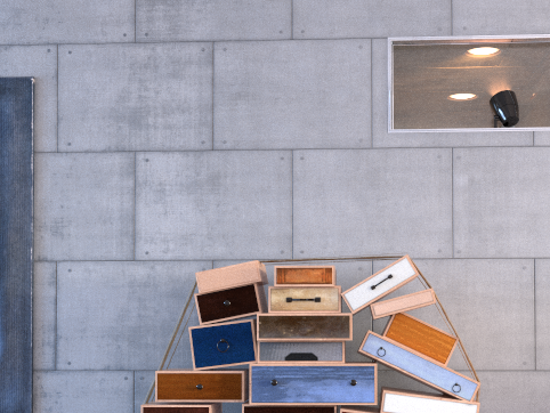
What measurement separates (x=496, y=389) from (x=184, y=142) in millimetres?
2502

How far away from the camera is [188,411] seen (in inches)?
221

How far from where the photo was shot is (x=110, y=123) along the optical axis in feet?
21.5

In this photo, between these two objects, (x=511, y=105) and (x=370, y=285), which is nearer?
(x=370, y=285)

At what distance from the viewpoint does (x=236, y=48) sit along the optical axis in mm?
6542

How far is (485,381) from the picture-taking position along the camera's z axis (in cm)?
615

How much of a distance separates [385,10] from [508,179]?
51.8 inches

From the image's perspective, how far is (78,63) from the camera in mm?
6618

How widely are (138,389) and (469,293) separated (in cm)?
216

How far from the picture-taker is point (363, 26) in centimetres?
649

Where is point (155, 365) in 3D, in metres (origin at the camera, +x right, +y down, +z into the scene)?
(-0.75, 1.00, 6.33)

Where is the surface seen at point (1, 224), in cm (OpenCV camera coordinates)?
(-174, 12, 649)

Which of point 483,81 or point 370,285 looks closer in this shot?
point 370,285

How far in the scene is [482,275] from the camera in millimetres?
6233

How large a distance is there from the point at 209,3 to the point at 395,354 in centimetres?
259

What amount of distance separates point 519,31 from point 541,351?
2.00 metres

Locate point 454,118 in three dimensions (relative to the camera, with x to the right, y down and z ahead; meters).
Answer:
(1.14, -0.56, 6.48)

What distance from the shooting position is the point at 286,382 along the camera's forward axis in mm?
5517

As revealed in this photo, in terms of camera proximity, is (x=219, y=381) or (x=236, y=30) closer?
(x=219, y=381)

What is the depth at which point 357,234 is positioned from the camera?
6328 millimetres

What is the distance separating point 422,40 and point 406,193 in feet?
3.21
